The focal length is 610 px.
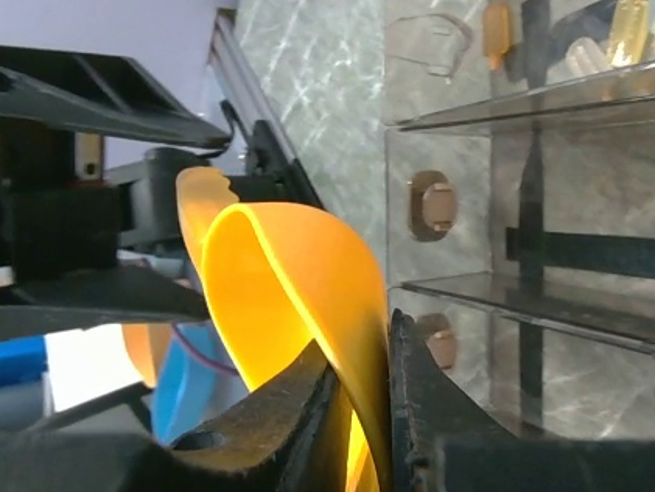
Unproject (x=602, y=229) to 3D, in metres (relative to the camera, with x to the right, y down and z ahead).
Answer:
(0.125, -0.007, 0.267)

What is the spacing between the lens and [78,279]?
0.926ft

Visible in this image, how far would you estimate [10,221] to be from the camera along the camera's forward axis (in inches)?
10.81

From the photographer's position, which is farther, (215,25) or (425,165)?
(215,25)

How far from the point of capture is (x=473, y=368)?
1.175ft

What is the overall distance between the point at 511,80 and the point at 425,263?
0.351 feet

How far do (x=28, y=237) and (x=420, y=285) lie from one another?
18.1cm

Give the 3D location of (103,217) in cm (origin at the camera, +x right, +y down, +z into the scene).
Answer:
(-10.5, -1.4, 30.3)

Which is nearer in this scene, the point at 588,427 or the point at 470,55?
the point at 588,427

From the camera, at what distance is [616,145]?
0.26m

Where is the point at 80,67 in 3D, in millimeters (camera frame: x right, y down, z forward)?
(-102, -74, 265)

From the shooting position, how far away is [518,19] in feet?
1.01

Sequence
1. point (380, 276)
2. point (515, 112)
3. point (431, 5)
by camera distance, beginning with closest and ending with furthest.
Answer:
point (380, 276)
point (515, 112)
point (431, 5)

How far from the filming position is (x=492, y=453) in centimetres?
3.2

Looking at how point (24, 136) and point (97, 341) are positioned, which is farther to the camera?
point (97, 341)

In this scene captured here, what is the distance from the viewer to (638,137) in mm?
248

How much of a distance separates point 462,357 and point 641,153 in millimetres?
164

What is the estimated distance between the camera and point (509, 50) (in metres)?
0.31

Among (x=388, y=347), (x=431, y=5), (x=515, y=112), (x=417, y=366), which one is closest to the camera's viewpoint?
(x=417, y=366)

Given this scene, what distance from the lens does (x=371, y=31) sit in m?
0.44

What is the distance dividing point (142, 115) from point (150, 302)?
77 mm

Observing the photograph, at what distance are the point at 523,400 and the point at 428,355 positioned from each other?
0.783 feet

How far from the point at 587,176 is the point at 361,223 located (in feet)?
0.71
